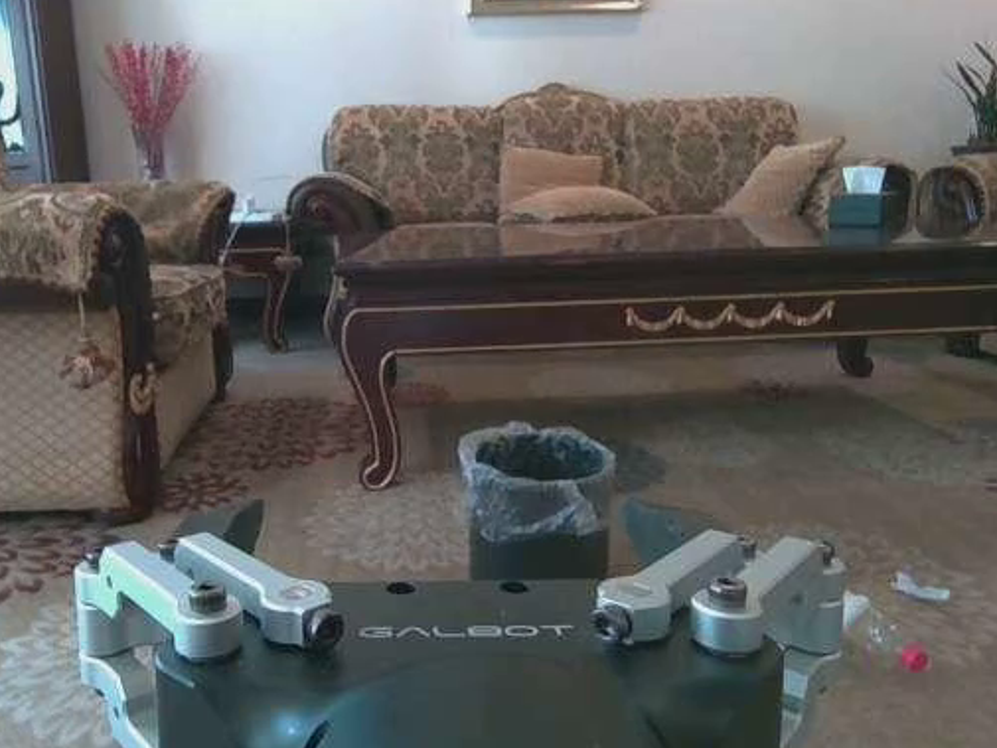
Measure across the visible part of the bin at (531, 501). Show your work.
Real span ≈ 20.4 cm
Edge pixels: (466, 501), (609, 501)
Span in pixels = 609 - 466 = 143 px
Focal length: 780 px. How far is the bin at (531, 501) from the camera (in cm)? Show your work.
Depth = focal length * real span / span in pixels = 780 * 20.4 / 143 = 111.3 cm
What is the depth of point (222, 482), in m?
1.805
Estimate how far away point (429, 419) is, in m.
2.192
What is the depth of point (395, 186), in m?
3.352
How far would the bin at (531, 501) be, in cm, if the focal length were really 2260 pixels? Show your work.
Depth = focal length * real span / span in pixels = 2260 * 20.4 / 143 = 322.4 cm
